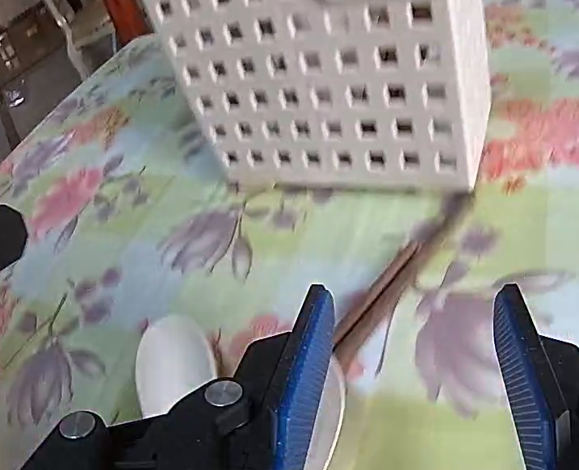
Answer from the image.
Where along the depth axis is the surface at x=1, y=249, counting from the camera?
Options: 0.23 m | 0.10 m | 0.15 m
0.15 m
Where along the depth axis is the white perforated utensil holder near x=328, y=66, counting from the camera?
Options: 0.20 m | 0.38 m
0.20 m
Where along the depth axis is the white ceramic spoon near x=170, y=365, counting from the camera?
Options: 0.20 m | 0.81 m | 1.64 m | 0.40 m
0.20 m
